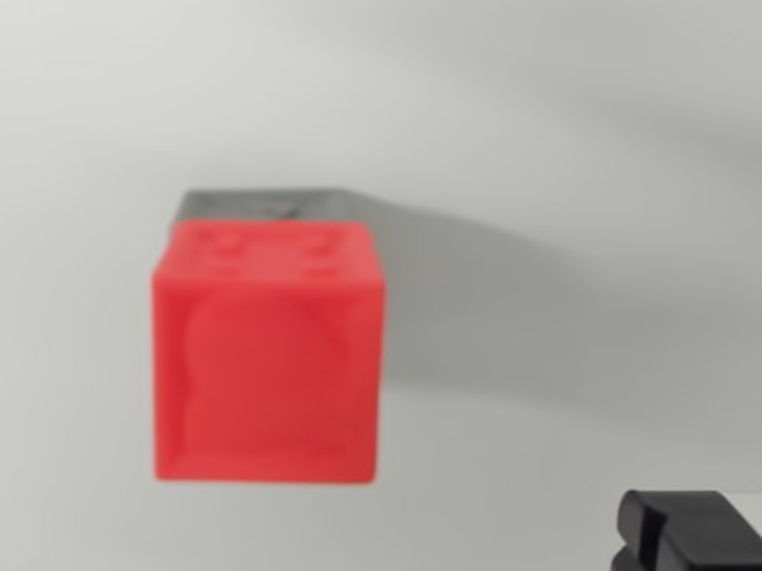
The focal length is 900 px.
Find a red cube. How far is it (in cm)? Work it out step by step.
Pixel: (266, 305)
Edge pixels: (155, 350), (380, 350)
Span in pixels = 380 - 155 = 225 px
True span ≈ 5.2 cm
Distance = focal length × true span / span in pixels = 900 × 5.2 / 225 = 20.8 cm
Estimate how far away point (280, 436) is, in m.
0.21
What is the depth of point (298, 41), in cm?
29.2
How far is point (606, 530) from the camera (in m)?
0.34
